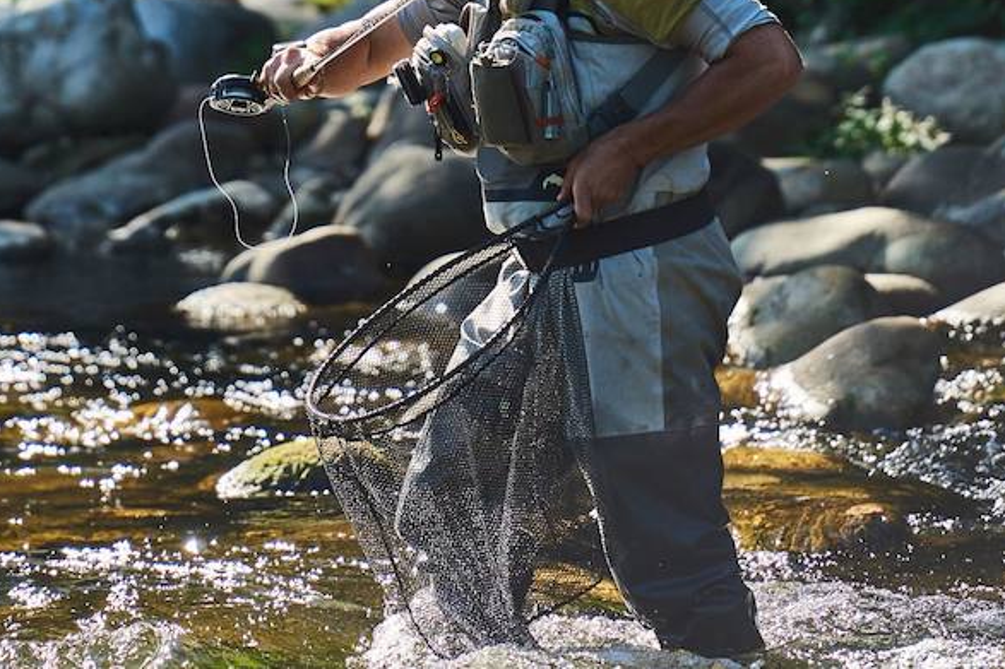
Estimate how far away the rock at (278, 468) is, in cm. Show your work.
Edges: (214, 486), (326, 476)
Physical span ≈ 31.3 cm
Apparent span = sqrt((326 - 214)^2 + (486 - 476)^2) = 112 px
Focal length ≈ 4400 px
Distance from the camera = focal length * physical span / apparent span = 4400 * 31.3 / 112 = 1229.6 cm
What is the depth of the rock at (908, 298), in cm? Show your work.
Edges: (871, 297), (943, 298)
Physical span ≈ 25.4 cm
Apparent span = sqrt((943 - 871)^2 + (298 - 297)^2) = 72 px
Distance from the camera = focal length * physical span / apparent span = 4400 * 25.4 / 72 = 1552.2 cm
